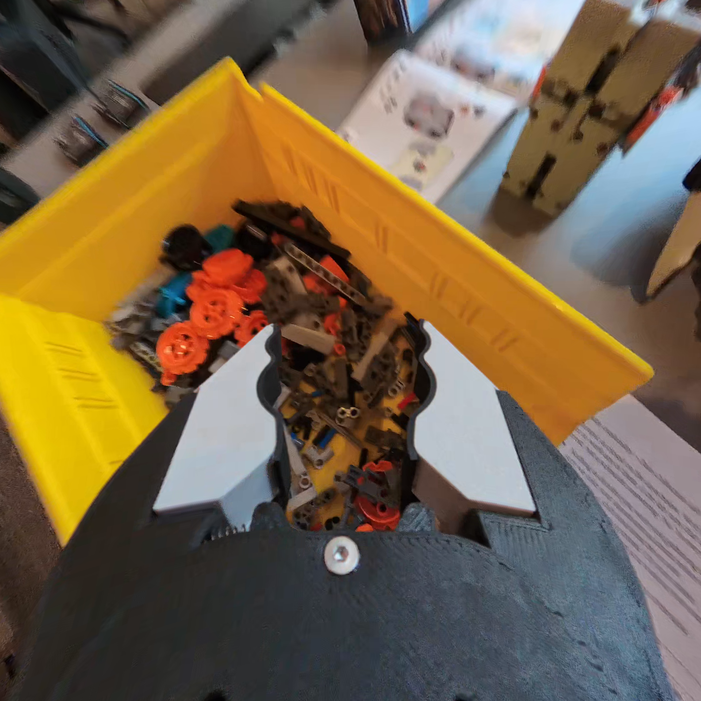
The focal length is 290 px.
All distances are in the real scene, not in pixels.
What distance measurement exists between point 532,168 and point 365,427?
8.99 inches

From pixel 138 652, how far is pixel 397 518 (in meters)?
0.16

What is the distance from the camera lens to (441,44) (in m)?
0.29

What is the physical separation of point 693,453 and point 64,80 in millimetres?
1710

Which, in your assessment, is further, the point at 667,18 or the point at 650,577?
the point at 650,577

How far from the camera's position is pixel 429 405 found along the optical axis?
86 mm

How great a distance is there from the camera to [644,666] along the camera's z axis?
0.04m

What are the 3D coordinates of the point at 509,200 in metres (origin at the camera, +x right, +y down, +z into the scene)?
(0.133, -0.125, 0.246)

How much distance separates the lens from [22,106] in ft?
3.42

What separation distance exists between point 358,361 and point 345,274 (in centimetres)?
7.6

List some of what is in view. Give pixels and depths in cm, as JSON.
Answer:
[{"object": "booklet", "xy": [425, 114], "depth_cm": 26.7}, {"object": "yellow bin", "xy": [455, 242], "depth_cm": 13.7}]

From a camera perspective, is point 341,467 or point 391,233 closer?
point 391,233

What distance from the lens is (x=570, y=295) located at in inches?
8.61

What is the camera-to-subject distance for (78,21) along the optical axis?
1465 mm

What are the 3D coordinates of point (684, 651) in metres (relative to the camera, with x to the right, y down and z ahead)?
(0.184, 0.166, 0.162)

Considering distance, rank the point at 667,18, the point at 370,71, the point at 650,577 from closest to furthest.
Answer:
1. the point at 667,18
2. the point at 650,577
3. the point at 370,71

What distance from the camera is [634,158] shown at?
9.40 inches

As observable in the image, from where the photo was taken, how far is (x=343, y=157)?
0.520 feet
